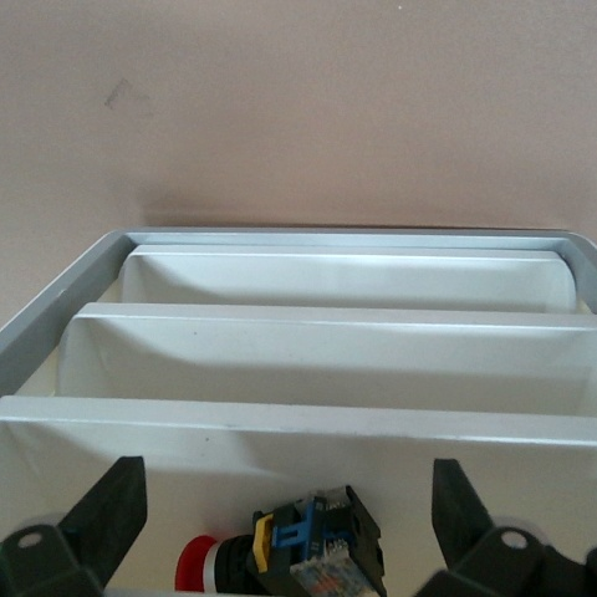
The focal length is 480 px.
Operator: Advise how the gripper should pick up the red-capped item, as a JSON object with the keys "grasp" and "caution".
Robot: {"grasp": "close the jaws gently around the black body", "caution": "avoid knocking the white walls on the way out"}
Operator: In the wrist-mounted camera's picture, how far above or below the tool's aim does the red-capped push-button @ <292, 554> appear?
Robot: 3.1 centimeters down
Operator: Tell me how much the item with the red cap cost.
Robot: Can't tell from the photo.
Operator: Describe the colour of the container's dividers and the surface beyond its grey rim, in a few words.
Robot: White dividers; plain pinkish-beige surface.
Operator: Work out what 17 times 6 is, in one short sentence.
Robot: 17 times 6 is 102.
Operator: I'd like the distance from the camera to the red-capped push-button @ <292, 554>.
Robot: 17.7 centimeters
